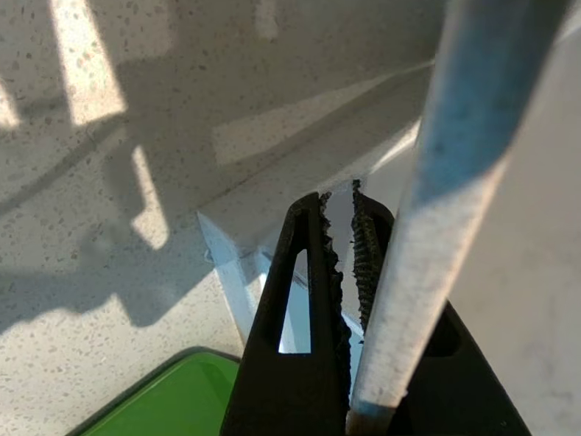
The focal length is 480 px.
> Quick one: pixel (34, 107) or pixel (304, 9), which is farther out from the camera?
Pixel (304, 9)
> Quick one: pixel (222, 284) or pixel (204, 132), which is farther out from the camera?
Pixel (222, 284)
> Quick one: pixel (103, 362) or pixel (247, 43), which is farther out from the camera?
Pixel (103, 362)
> What distance is pixel (266, 149) from the camera at (mm)? Roughly is fine.
Around 324 mm
> In the actual world, pixel (304, 9) is how far from pixel (247, 43) (mm)? Roughly is fine.
Around 44 mm
> Quick check: how far is pixel (34, 107) from pixel (266, 149) (mm)? Roughly is fine.
Around 147 mm
> Measure pixel (222, 284) to pixel (103, 362), straight line. Use mm. Roughly is fine.
Around 98 mm
